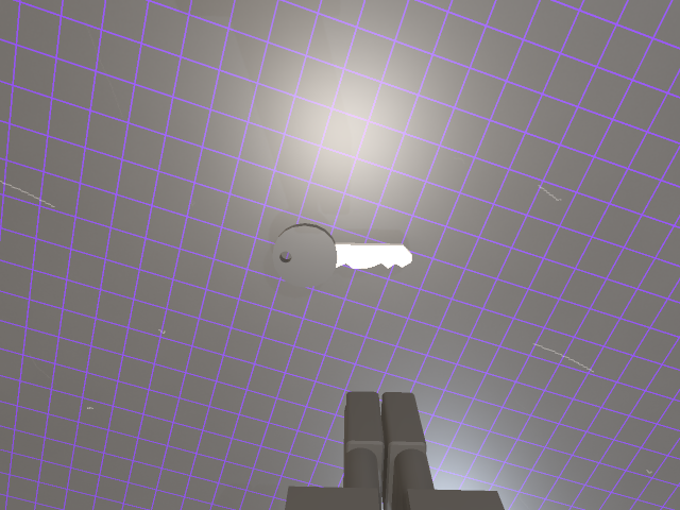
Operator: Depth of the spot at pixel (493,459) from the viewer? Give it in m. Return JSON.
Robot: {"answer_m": 0.177}
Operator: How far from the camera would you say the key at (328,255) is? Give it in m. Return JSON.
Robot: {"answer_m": 0.147}
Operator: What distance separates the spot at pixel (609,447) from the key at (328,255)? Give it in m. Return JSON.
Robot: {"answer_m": 0.136}
